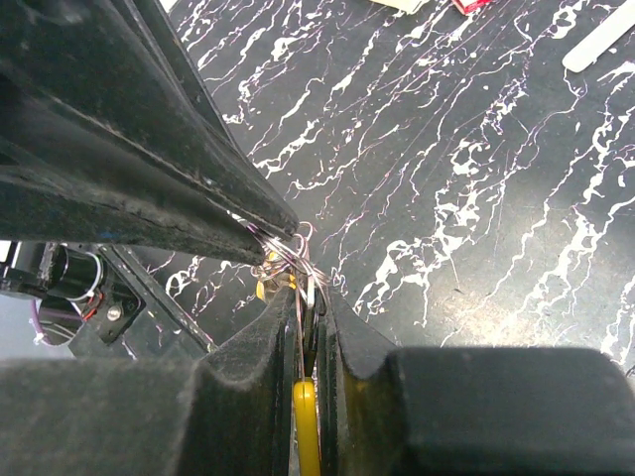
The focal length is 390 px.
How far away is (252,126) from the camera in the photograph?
1.700ft

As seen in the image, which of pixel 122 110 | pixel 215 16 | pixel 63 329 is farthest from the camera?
pixel 215 16

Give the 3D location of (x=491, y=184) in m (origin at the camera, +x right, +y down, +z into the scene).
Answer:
(0.176, -0.058, 0.395)

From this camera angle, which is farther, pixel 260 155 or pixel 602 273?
pixel 260 155

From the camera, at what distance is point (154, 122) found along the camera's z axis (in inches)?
2.76

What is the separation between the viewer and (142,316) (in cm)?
48.3

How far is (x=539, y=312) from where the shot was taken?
13.62 inches

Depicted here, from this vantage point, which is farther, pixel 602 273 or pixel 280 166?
pixel 280 166

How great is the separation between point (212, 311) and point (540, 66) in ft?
1.486

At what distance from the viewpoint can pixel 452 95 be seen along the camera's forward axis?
0.440 meters

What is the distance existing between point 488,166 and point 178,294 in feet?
1.251

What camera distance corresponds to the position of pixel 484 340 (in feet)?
1.157

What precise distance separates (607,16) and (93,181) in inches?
21.23

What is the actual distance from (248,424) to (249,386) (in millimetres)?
12

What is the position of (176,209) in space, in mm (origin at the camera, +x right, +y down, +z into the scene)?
(-33, -7, 91)

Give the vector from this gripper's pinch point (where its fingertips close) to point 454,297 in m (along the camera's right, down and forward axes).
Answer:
(0.139, 0.036, 0.223)

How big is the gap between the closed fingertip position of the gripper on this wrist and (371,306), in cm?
25.8

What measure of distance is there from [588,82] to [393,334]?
1.072ft

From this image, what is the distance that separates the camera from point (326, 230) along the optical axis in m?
0.436

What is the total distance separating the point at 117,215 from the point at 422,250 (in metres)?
0.351

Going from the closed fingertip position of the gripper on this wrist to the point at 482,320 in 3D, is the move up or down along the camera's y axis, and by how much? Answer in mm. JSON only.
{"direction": "down", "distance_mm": 56}

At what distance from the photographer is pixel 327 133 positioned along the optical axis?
0.477 meters

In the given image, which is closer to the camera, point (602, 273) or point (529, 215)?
point (602, 273)

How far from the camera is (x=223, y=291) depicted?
1.490ft

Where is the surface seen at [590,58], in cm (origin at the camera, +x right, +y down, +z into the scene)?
(28.1, -19.0, 39.8)

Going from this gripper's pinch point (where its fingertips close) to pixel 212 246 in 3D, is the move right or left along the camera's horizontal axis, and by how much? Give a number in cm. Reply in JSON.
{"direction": "left", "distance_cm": 1.9}

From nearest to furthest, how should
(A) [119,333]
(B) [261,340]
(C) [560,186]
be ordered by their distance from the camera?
(B) [261,340] < (C) [560,186] < (A) [119,333]
